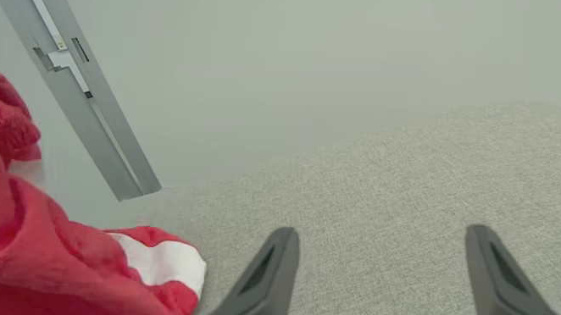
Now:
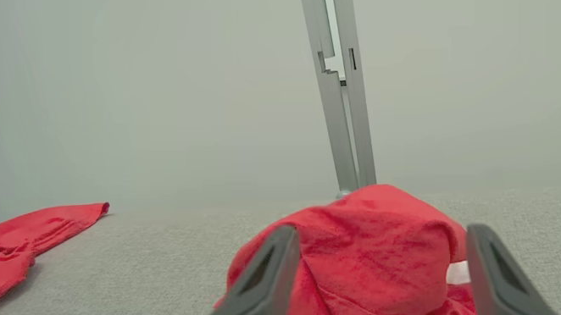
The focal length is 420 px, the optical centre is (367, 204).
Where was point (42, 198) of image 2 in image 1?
out of view
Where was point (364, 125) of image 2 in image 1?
[124, 125]
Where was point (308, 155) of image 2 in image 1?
[68, 173]
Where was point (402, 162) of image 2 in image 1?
[181, 156]
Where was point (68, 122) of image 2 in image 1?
out of view
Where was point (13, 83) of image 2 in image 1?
out of view
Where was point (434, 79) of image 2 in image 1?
[186, 60]
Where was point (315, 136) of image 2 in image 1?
[68, 150]
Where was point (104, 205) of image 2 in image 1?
out of view
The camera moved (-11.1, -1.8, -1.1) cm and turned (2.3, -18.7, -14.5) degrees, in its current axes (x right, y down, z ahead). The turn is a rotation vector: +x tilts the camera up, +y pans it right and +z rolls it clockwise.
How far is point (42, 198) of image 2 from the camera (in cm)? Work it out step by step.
Match in image 1: out of view, so can't triangulate
Estimated depth ≈ 95.0 cm
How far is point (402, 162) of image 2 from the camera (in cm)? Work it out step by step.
Match in image 1: (181, 156)
Lens distortion: small
With the camera's turn undone = (181, 156) rotated by (-2.3, 18.7, 14.5) degrees = (342, 151)
Parallax in x = 342 - 402 = -60 px
Pixels from centre = 342 - 367 = -25 px
Depth = (focal length * move right - pixels from centre * move ahead) / parallax = (420 * (-11.1) - (-25) * (-1.1)) / (-60) = (-4662 - 27.5) / (-60) = -4689.5 / (-60) = 78.2 cm
